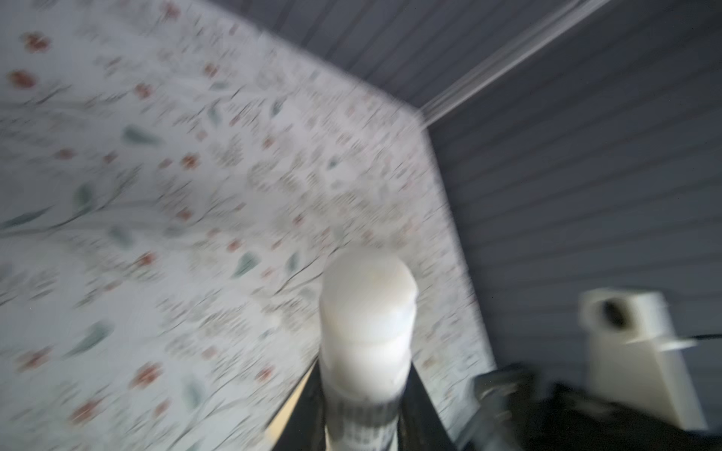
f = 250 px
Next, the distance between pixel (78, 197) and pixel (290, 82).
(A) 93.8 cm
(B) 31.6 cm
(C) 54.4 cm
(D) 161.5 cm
(B)
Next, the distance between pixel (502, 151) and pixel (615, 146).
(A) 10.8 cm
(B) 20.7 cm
(B)
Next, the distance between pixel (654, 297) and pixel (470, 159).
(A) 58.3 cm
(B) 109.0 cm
(A)
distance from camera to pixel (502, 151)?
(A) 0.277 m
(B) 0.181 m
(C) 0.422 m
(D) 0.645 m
(D)
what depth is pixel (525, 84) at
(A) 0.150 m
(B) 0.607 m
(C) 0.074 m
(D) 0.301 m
(B)
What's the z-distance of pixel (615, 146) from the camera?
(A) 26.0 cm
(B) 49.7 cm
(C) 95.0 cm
(B)
